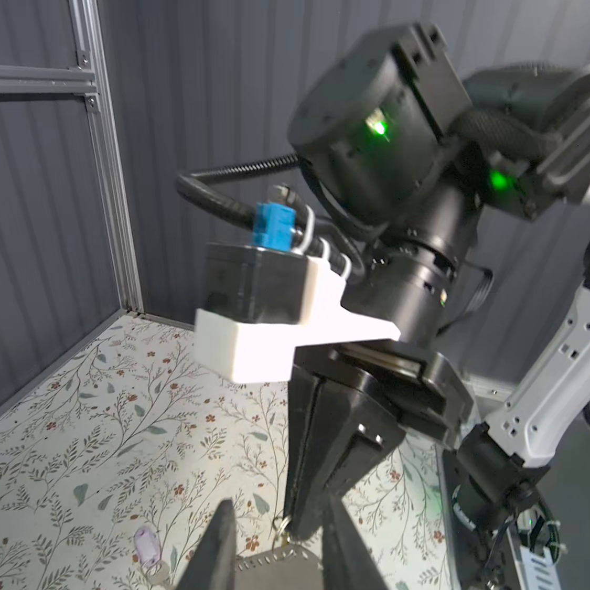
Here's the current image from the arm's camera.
The distance separating the lilac key from the fingertips is 446 millimeters.
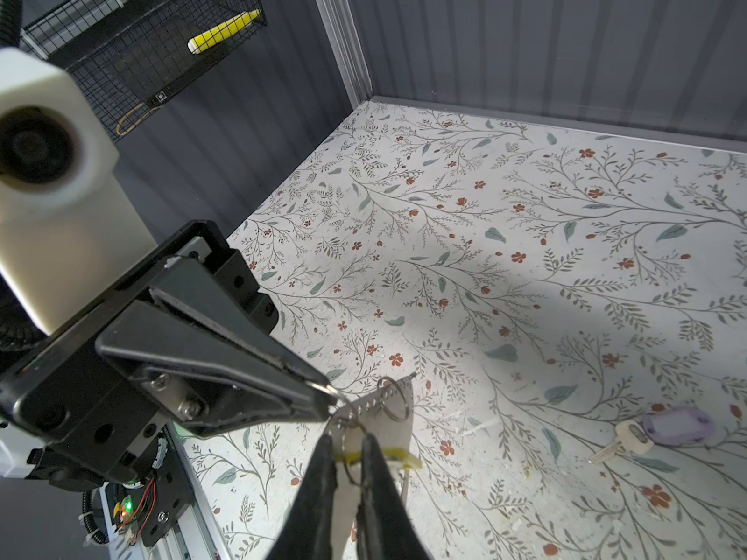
The distance separating the lilac key from the fingertips is 336 millimeters.
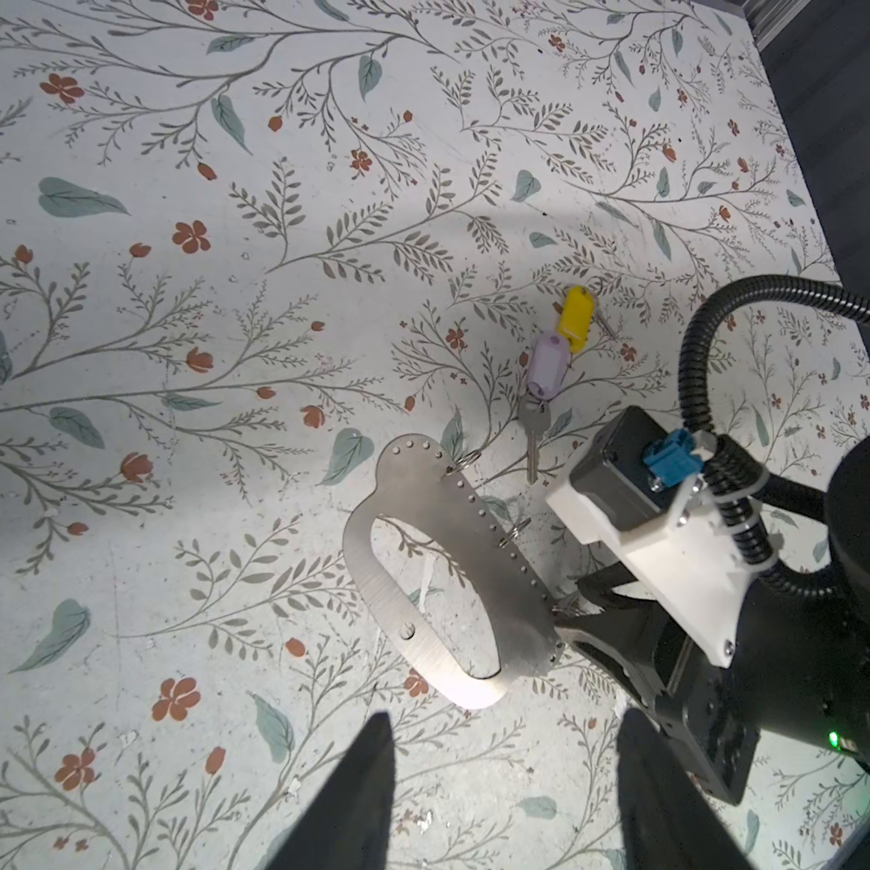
The distance separating the lilac key from the fingertips is 266 millimeters.
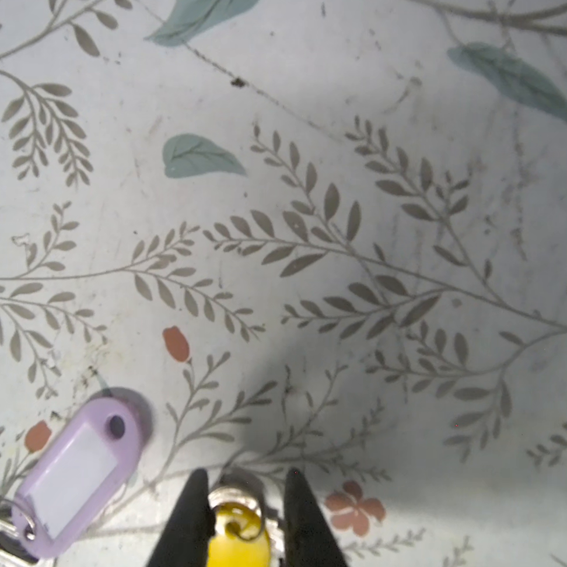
The distance separating the lilac-white key at (90, 460) from the fingertips is 47 millimeters.
